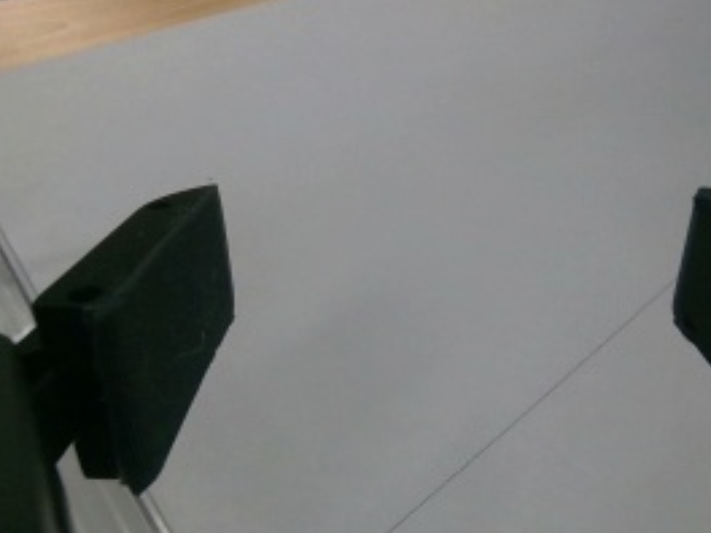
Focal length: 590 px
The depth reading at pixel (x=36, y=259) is 25.5 centimetres.
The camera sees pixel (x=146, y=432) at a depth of 7.9 centimetres.
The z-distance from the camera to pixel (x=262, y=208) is 28.3 centimetres.
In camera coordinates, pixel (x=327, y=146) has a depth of 31.2 centimetres.
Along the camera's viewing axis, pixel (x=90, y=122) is 30.8 centimetres out.
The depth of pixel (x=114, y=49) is 34.7 centimetres.
